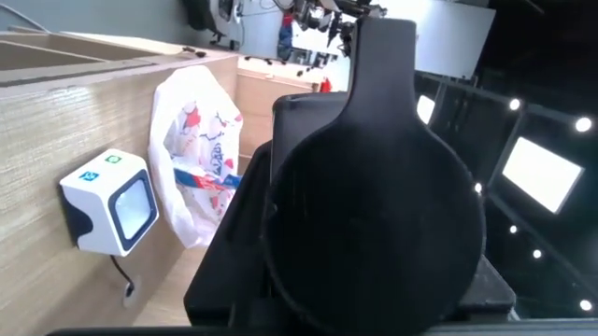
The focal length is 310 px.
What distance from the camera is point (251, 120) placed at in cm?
101.0

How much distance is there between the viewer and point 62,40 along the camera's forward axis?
0.896m

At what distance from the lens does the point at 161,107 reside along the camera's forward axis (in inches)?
19.02

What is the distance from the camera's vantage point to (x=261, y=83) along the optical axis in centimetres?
97.5

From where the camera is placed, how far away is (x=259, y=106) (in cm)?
99.6

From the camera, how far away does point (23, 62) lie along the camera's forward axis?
2.181 feet

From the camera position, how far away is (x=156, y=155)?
491 mm

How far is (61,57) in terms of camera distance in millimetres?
652
